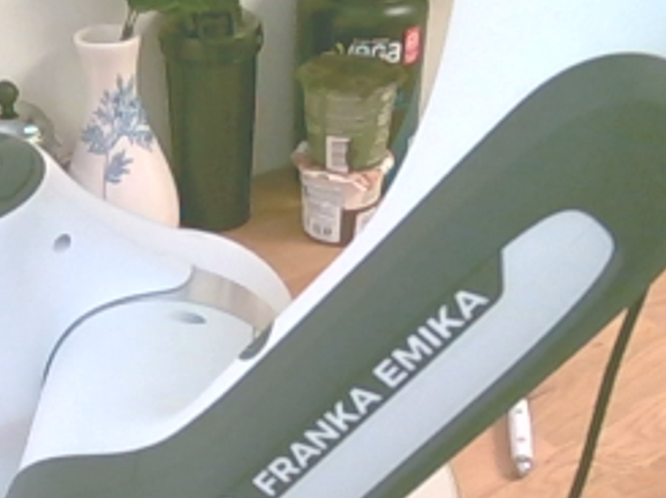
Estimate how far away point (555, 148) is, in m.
0.244
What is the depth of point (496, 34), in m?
0.260
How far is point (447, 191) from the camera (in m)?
0.256
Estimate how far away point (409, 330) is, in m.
0.267
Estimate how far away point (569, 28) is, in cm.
24.8
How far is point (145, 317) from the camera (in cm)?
37.0
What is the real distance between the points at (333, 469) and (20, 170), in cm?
15.3
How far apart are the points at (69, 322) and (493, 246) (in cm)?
17.6
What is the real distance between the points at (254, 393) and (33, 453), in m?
0.096
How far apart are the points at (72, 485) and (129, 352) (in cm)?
6.1
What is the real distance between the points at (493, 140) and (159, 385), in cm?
13.7
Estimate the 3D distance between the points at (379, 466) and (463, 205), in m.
0.077
